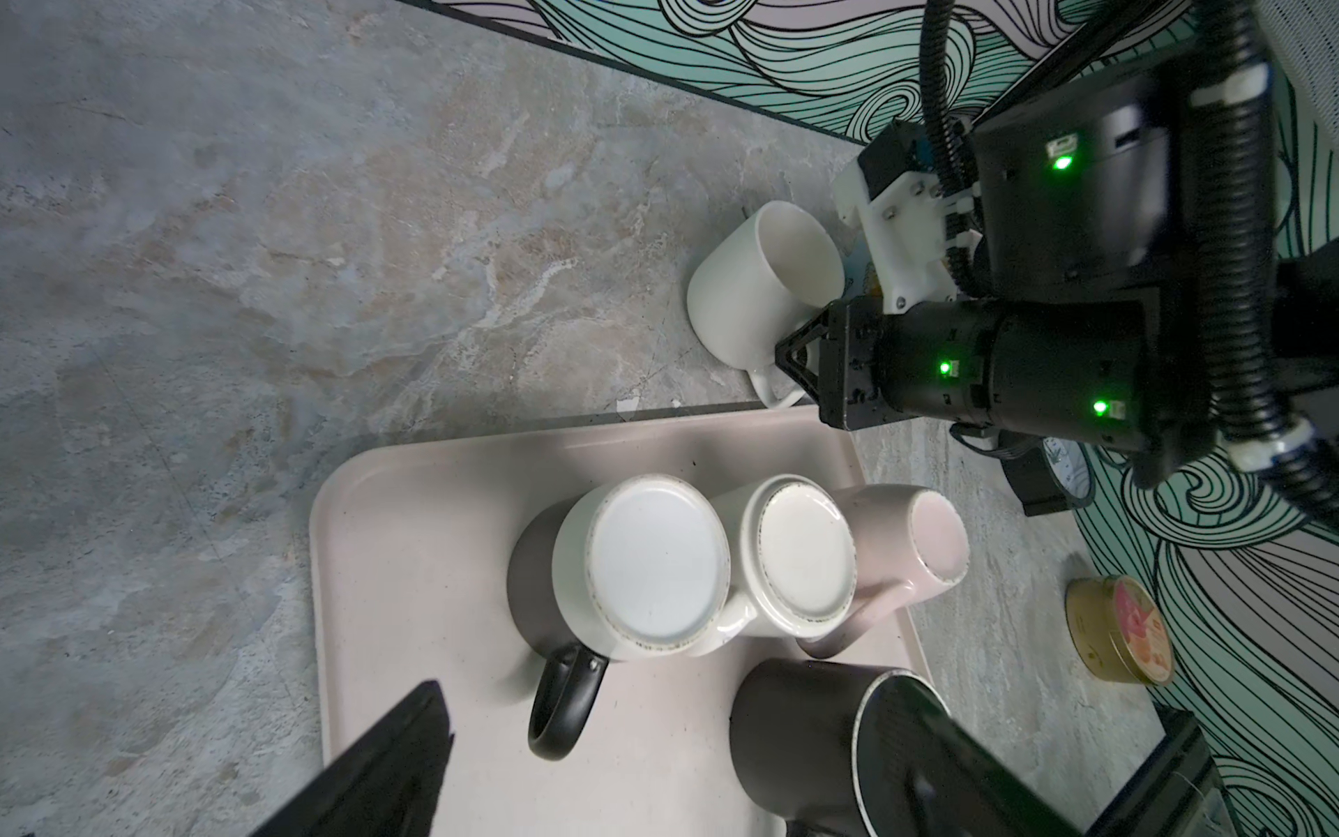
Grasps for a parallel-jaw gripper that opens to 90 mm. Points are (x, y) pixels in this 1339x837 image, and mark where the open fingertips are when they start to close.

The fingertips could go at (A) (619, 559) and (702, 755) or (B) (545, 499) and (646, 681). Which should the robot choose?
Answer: B

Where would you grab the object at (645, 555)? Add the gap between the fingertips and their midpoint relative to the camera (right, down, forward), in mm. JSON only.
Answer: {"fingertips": [[568, 481], [676, 660]], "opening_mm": 90, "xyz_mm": [-18, 59, 214]}

